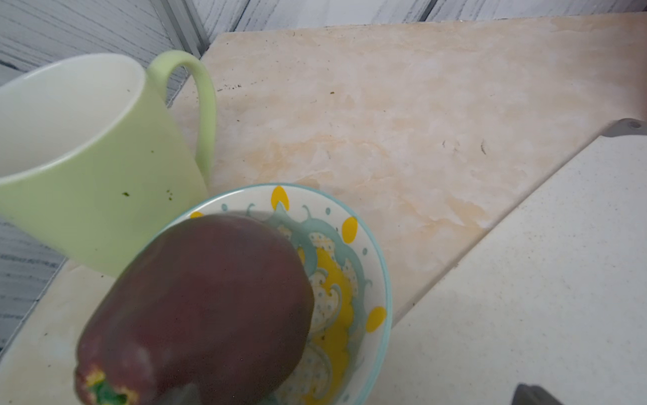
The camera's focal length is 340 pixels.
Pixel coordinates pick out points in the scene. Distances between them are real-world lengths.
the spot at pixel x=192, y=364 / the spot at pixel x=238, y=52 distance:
31.6 centimetres.
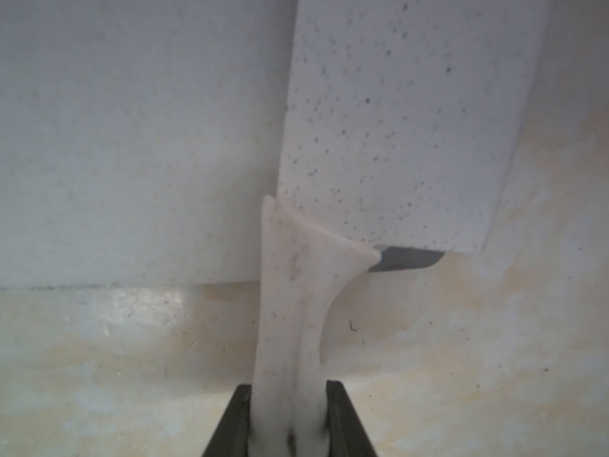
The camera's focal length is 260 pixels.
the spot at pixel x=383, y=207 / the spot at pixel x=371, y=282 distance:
2.9 centimetres.
